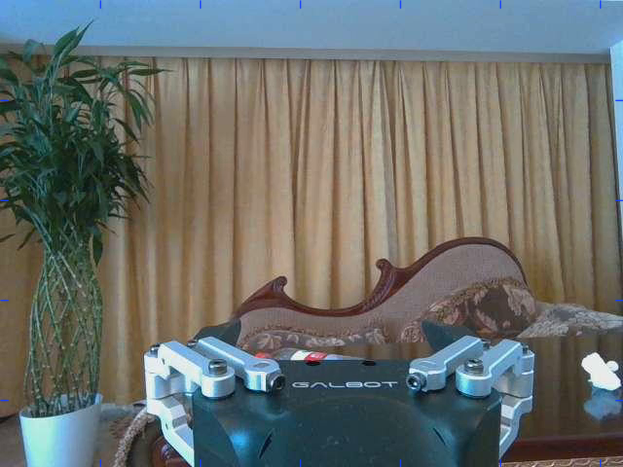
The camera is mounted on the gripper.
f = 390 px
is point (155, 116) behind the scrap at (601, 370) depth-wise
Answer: yes
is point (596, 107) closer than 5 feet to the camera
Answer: no
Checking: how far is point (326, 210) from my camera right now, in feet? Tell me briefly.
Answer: 8.6 feet, roughly.
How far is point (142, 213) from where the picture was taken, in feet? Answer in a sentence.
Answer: I'd say 8.2 feet.
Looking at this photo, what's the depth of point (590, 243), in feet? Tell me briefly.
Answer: 9.1 feet, roughly.
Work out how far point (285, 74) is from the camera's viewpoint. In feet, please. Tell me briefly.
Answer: Depth: 8.6 feet.
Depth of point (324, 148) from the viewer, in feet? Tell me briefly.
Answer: 8.6 feet, roughly.
